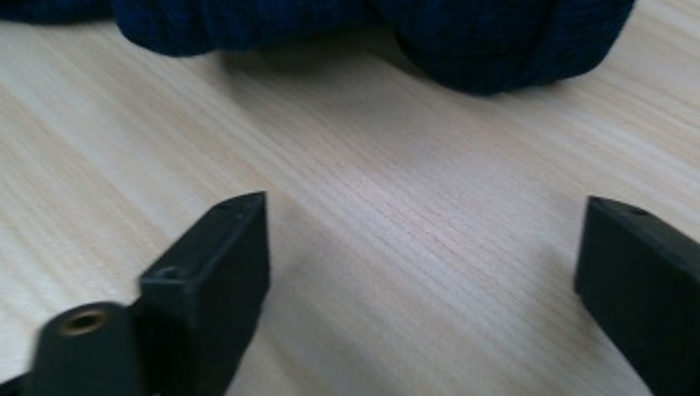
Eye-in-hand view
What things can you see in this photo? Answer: Dark blue cloth, wood-grain surface, black gripper fingers
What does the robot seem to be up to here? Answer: Probably handling or picking up fabric
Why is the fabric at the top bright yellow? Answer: The fabric at the top isn't yellow; it's dark blue.
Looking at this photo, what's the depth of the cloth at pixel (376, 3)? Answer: 10.8 cm
